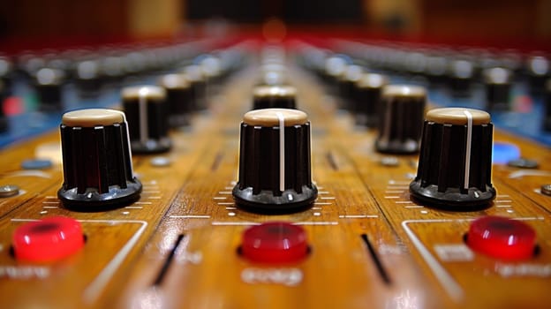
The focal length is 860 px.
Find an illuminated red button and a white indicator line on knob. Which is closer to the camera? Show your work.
Illuminated red button: pixel (48, 239), depth ≈ 14.2 cm
White indicator line on knob: pixel (468, 148), depth ≈ 16.4 cm
Comparison: 14.2 < 16.4
Answer: illuminated red button
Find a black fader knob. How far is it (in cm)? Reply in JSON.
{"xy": [275, 162], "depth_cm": 16.2}
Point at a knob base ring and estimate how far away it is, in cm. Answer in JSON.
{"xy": [100, 199], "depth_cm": 16.4}
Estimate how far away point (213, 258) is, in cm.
14.4
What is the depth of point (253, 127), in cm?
16.3
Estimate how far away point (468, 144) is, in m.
0.165
